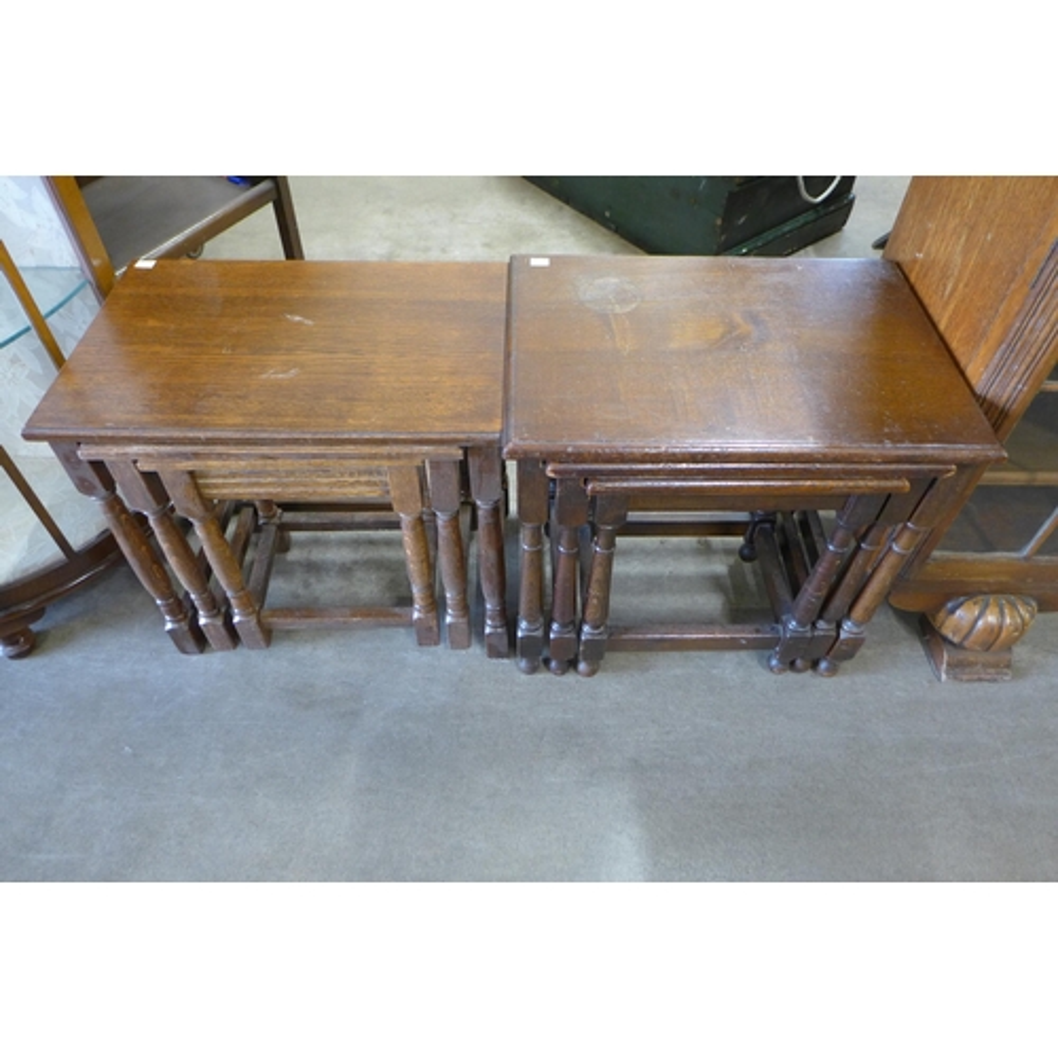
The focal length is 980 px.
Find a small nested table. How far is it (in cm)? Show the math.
Location: (728, 439)
Opposite edges: (504, 434), (999, 447)
Size in the image = √((999 − 504)² + (447 − 434)²) = 495 px
Physical size ≈ 57.3 cm
Depth = focal length × physical size / size in the image = 980 × 57.3 / 495 = 113.4 cm
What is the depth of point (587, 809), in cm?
129.0
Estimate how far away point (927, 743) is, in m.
1.351
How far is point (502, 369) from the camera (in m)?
1.143
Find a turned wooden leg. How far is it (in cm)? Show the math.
Location: (491, 546)
Opposite edges: (485, 449), (498, 657)
Size in the image = √((498 − 485)² + (657 − 449)²) = 208 px
Physical size ≈ 25.9 cm
Depth = focal length × physical size / size in the image = 980 × 25.9 / 208 = 122.0 cm
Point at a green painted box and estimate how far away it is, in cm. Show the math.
Location: (707, 210)
Opposite edges: (530, 180), (847, 214)
Size in the image = √((847 − 530)² + (214 − 180)²) = 319 px
Physical size ≈ 68.1 cm
Depth = focal length × physical size / size in the image = 980 × 68.1 / 319 = 209.2 cm
